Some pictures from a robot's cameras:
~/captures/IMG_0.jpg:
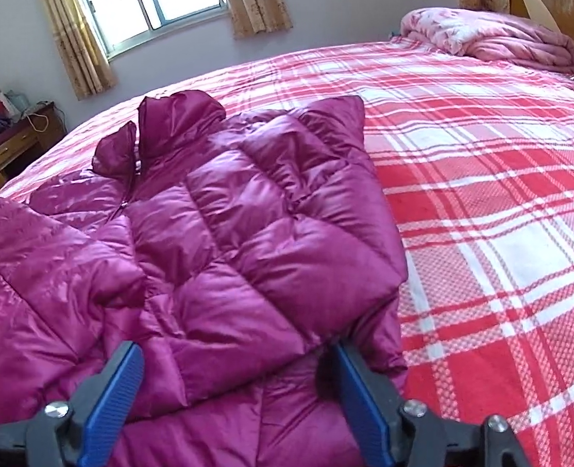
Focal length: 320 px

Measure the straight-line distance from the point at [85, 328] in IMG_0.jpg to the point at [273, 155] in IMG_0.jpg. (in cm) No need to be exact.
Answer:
15 cm
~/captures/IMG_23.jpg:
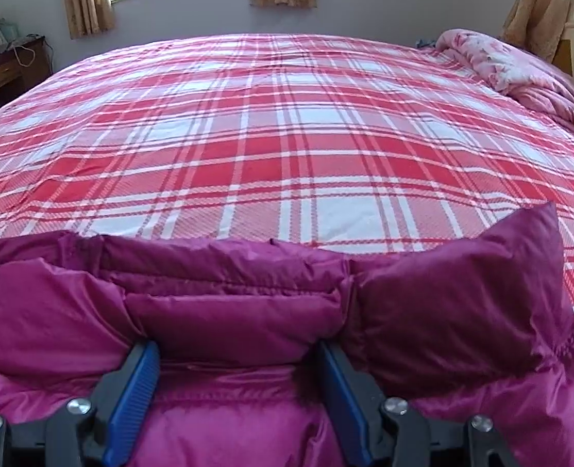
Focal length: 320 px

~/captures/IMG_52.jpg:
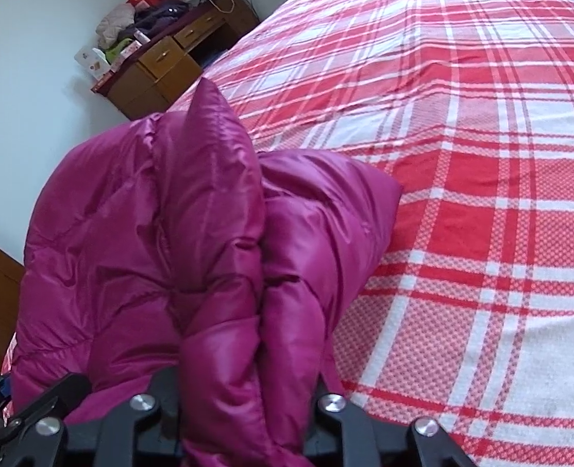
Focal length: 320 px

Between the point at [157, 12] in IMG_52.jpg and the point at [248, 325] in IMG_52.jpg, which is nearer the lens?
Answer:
the point at [248, 325] in IMG_52.jpg
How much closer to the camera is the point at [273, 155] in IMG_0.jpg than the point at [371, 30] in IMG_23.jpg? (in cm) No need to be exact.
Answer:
137 cm
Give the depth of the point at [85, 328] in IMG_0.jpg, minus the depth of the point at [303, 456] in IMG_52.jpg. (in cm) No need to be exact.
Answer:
5 cm
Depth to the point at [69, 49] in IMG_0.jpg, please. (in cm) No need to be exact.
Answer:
158 cm
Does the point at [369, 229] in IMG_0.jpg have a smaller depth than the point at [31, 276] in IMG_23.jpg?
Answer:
no
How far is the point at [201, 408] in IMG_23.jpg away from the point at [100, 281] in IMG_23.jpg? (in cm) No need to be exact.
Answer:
6 cm
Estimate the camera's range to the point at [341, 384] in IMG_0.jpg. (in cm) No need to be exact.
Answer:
10 cm
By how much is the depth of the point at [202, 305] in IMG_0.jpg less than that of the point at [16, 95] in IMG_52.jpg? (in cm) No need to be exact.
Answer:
113 cm
